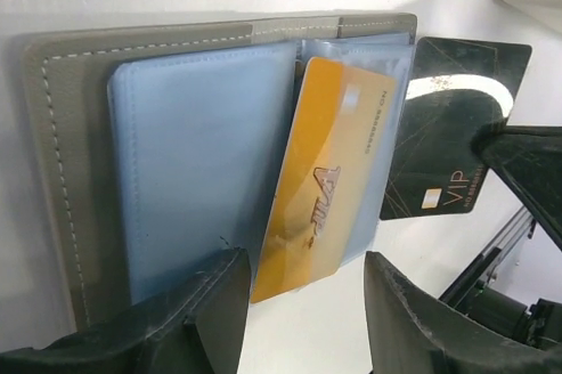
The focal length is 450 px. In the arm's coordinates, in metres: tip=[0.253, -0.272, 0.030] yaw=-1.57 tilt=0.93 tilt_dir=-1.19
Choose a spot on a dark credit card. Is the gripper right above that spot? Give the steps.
Dark credit card: at (465, 82)
Where the gripper would land: (273, 239)
Gap right in the picture ~ 0.097 m
Gap up in the picture ~ 0.037 m
Picture right, in the arm's axes = (cos(yaw), sin(yaw)) = (cos(-1.57), sin(-1.57)) = (0.001, -1.000)
Picture up, in the arm's axes = (-sin(yaw), cos(yaw)) = (1.000, 0.001)
Move = gap right * picture right + gap up * picture up = 0.097 * (0.001, -1.000) + 0.037 * (1.000, 0.001) = (0.037, -0.097) m
New position = tip + move = (0.253, -0.272) + (0.037, -0.097) = (0.290, -0.369) m
Length of the move = sqrt(0.037**2 + (-0.097)**2) = 0.104 m
Lined up (within 0.02 m)? 0.104 >= 0.02, so no
